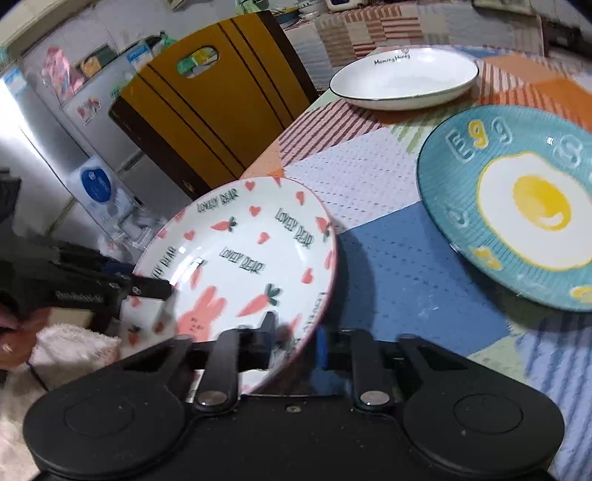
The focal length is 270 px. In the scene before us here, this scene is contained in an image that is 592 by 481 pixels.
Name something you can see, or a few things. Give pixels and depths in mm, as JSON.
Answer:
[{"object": "blue egg plate", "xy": [518, 207], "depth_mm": 147}, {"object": "white black-rimmed dish", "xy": [405, 77], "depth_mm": 315}]

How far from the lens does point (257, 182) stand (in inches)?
9.34

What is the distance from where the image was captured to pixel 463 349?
0.419ft

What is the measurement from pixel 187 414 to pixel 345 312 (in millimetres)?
135

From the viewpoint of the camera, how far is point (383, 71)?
337 millimetres

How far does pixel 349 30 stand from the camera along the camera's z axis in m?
0.99

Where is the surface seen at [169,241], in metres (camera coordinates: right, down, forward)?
(-0.125, -0.016, 0.259)

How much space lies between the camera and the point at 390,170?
0.23 m

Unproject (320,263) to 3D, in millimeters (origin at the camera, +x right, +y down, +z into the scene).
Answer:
(17, 4, 171)

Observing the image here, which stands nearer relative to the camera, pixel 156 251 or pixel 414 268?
pixel 414 268

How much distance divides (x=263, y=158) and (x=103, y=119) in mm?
1005

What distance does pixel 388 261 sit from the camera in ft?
0.59

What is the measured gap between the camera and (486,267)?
0.393 ft

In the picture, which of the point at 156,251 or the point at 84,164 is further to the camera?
the point at 84,164

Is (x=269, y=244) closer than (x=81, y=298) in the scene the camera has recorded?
No

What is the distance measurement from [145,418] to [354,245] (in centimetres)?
17.8

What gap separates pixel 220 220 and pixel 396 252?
16.4cm

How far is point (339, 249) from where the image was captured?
0.20 meters
